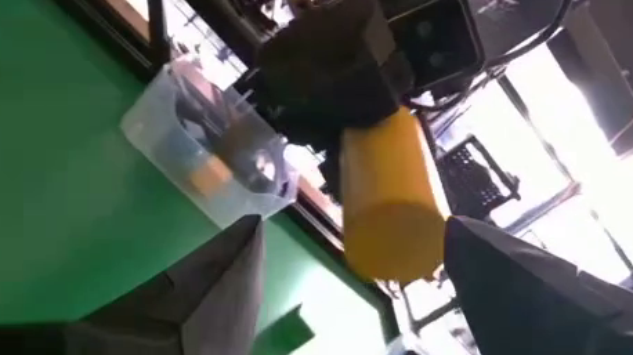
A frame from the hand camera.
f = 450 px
How far is the surface at (2, 125) from me, looking through this camera?
A. 0.216 m B. 0.354 m C. 0.132 m
Answer: B. 0.354 m
how far away is the surface at (545, 214) from the camera in this shot
A. 4.042 m B. 7.601 m C. 1.143 m D. 2.149 m
Answer: A. 4.042 m
How far is the surface at (354, 107) from where the picture was taken?
A. 0.349 m B. 0.161 m
Answer: B. 0.161 m
Checking: how far is the surface at (199, 169) from my camera right now?
A. 0.493 m B. 0.938 m
Answer: A. 0.493 m
camera distance: the surface at (214, 90) less than the surface at (545, 134)?
A. No B. Yes
Answer: B. Yes
The surface at (300, 292) — depth?
A. 1.223 m B. 0.580 m
Answer: B. 0.580 m
